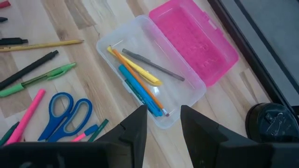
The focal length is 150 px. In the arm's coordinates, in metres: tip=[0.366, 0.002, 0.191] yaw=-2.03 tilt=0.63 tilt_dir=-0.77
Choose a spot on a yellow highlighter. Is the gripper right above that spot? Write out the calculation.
Yellow highlighter: pixel (146, 74)
Where the gripper would land: (133, 118)
Error right in the picture ~ 0.024 m
Error up in the picture ~ 0.089 m
Picture right, in the arm's axes = (cos(yaw), sin(yaw)) = (cos(-2.03), sin(-2.03)) = (-0.443, -0.896)
Picture up, in the arm's axes = (-sin(yaw), cos(yaw)) = (0.896, -0.443)
Move = error right * picture right + error up * picture up = 0.024 * (-0.443, -0.896) + 0.089 * (0.896, -0.443) = (0.069, -0.061) m
New position = tip + move = (0.366, 0.002) + (0.069, -0.061) = (0.435, -0.059) m
Length of the move = sqrt(0.069**2 + (-0.061)**2) = 0.092 m
Lined up (within 0.02 m)? 0.092 >= 0.02, so no
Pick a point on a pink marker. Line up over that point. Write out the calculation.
Pink marker: pixel (28, 114)
Where the gripper would land: (133, 118)
Error right in the picture ~ -0.183 m
Error up in the picture ~ 0.004 m
Picture right, in the arm's axes = (cos(yaw), sin(yaw)) = (cos(-2.03), sin(-2.03)) = (-0.443, -0.896)
Picture up, in the arm's axes = (-sin(yaw), cos(yaw)) = (0.896, -0.443)
Move = error right * picture right + error up * picture up = -0.183 * (-0.443, -0.896) + 0.004 * (0.896, -0.443) = (0.085, 0.162) m
New position = tip + move = (0.366, 0.002) + (0.085, 0.162) = (0.451, 0.164) m
Length of the move = sqrt(0.085**2 + 0.162**2) = 0.183 m
Lined up already (within 0.02 m)? 0.183 >= 0.02, so no
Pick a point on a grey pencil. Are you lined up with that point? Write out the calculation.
Grey pencil: pixel (152, 65)
Where the gripper would land: (133, 118)
Error right in the picture ~ 0.039 m
Error up in the picture ~ 0.115 m
Picture right, in the arm's axes = (cos(yaw), sin(yaw)) = (cos(-2.03), sin(-2.03)) = (-0.443, -0.896)
Picture up, in the arm's axes = (-sin(yaw), cos(yaw)) = (0.896, -0.443)
Move = error right * picture right + error up * picture up = 0.039 * (-0.443, -0.896) + 0.115 * (0.896, -0.443) = (0.086, -0.086) m
New position = tip + move = (0.366, 0.002) + (0.086, -0.086) = (0.452, -0.084) m
Length of the move = sqrt(0.086**2 + (-0.086)**2) = 0.122 m
Lined up (within 0.02 m)? 0.122 >= 0.02, so no
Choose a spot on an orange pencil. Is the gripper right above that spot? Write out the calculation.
Orange pencil: pixel (144, 86)
Where the gripper would land: (133, 118)
Error right in the picture ~ 0.022 m
Error up in the picture ~ 0.064 m
Picture right, in the arm's axes = (cos(yaw), sin(yaw)) = (cos(-2.03), sin(-2.03)) = (-0.443, -0.896)
Picture up, in the arm's axes = (-sin(yaw), cos(yaw)) = (0.896, -0.443)
Move = error right * picture right + error up * picture up = 0.022 * (-0.443, -0.896) + 0.064 * (0.896, -0.443) = (0.048, -0.048) m
New position = tip + move = (0.366, 0.002) + (0.048, -0.048) = (0.414, -0.046) m
Length of the move = sqrt(0.048**2 + (-0.048)**2) = 0.068 m
Lined up (within 0.02 m)? 0.068 >= 0.02, so no
